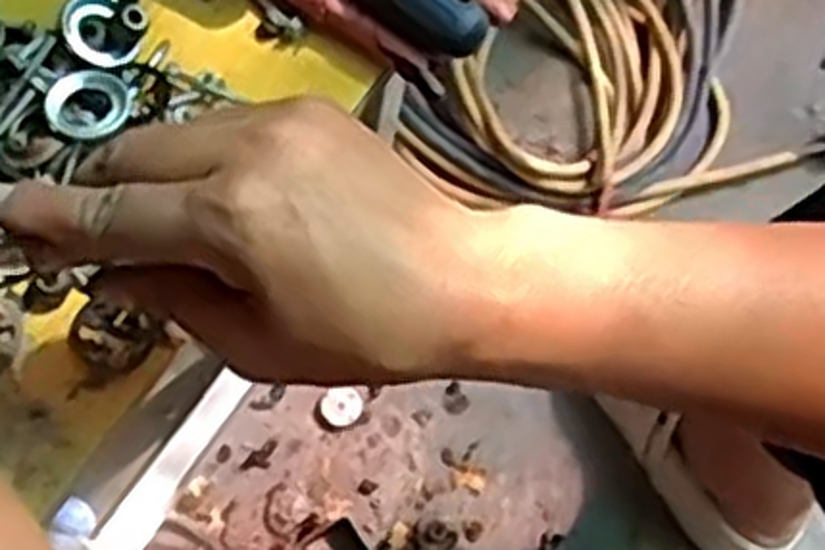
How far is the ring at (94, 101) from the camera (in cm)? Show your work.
Opposite edges: (41, 105), (134, 105)
Real size ≈ 3.6 cm
Apparent size = 134 - 41 = 93 px
Focal length ≈ 1220 px
Depth = focal length × real size / apparent size = 1220 × 3.6 / 93 = 47.2 cm
